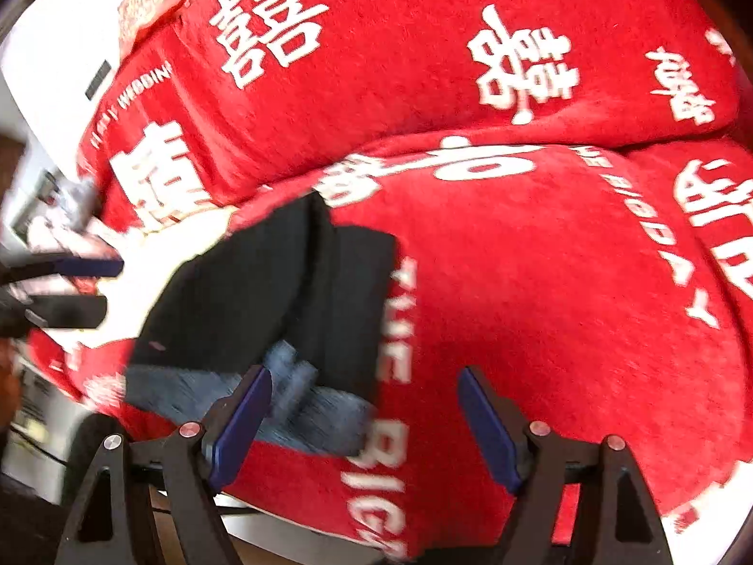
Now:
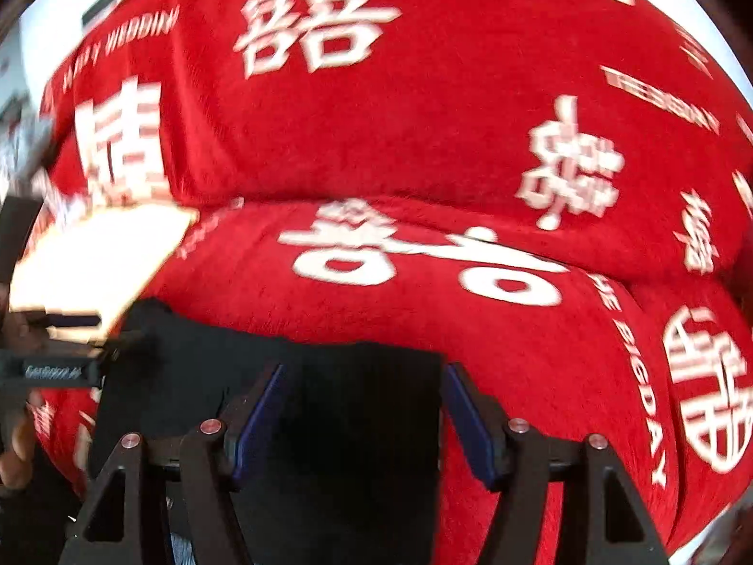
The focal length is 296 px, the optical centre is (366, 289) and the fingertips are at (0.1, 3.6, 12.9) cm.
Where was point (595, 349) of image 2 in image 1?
[584, 199]
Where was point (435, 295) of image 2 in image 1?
[412, 190]
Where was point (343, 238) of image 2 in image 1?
[342, 180]
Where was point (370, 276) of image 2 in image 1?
[359, 194]
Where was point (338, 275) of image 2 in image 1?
[337, 201]
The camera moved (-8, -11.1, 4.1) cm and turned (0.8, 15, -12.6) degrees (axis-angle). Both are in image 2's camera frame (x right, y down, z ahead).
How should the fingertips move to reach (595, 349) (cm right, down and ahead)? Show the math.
Same point in image 1: (584, 199)
Lens distortion: too large to triangulate
Depth by eye ≈ 23.9 cm
Right of the camera ≈ 24.3 cm
Down from the camera ≈ 6.4 cm
Offset = (right, down, depth) - fingertips = (24.3, 6.4, 23.9) - (0.1, 3.6, 12.9) = (24.2, 2.8, 11.0) cm
Between the fingers? no
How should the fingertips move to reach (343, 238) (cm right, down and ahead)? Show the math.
Same point in image 1: (342, 180)
Lens distortion: too large to triangulate
Depth by eye ≈ 36.8 cm
Right of the camera ≈ -3.0 cm
Down from the camera ≈ -6.4 cm
Offset = (right, down, depth) - fingertips = (-3.0, -6.4, 36.8) - (0.1, 3.6, 12.9) = (-3.1, -10.0, 23.9) cm
Between the fingers? no
